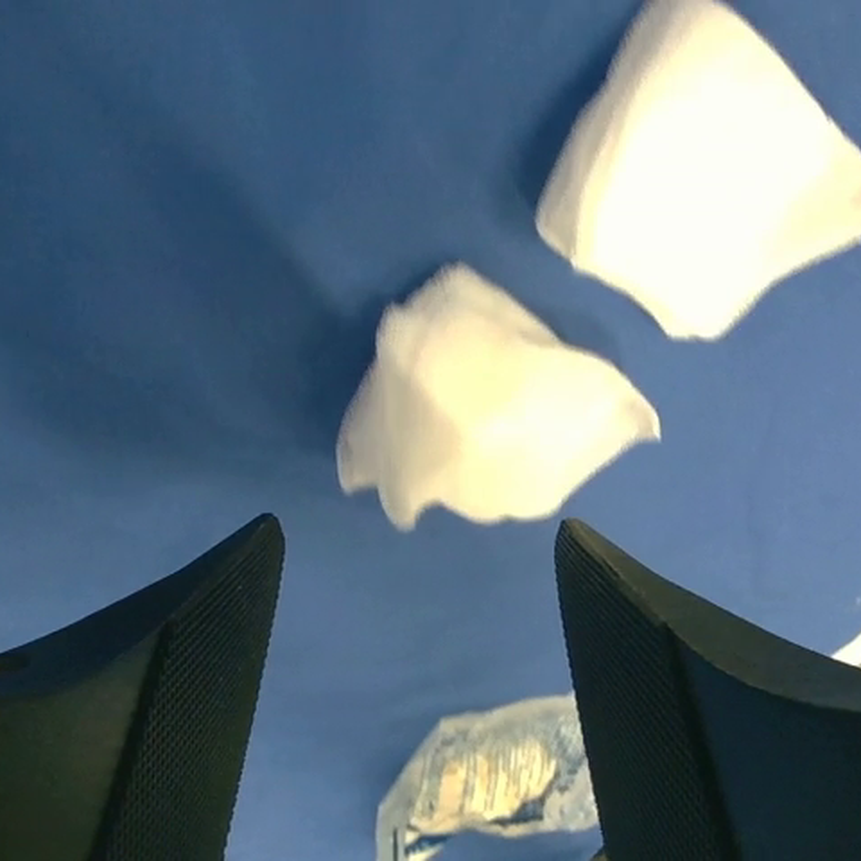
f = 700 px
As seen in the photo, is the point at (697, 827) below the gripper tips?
yes
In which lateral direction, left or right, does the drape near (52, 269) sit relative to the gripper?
left
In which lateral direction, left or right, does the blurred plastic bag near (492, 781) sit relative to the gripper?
right
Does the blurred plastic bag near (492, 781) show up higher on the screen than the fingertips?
no
